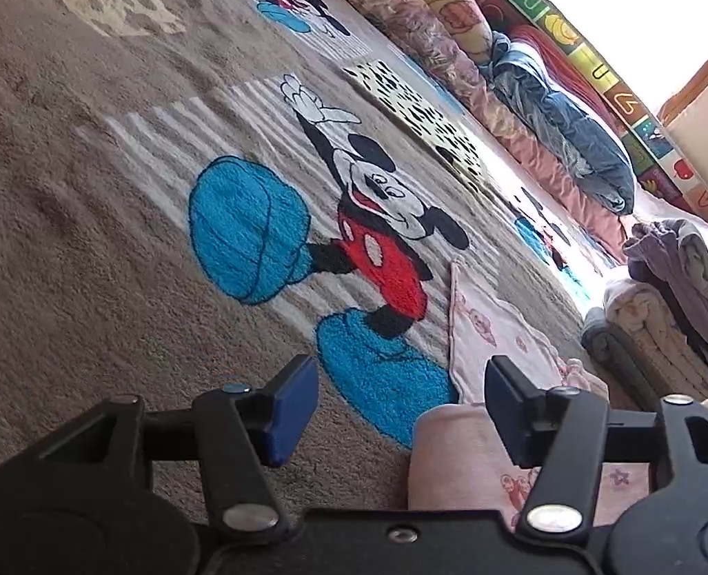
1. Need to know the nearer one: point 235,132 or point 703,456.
point 703,456
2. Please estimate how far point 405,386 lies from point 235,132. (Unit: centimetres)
20.2 centimeters
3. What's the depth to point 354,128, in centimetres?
53.1 centimeters
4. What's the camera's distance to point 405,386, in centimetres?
27.7 centimeters
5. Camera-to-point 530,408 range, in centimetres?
10.2 centimeters
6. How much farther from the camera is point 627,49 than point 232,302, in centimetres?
124.9 centimeters
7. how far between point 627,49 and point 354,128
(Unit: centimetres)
149.3 centimeters
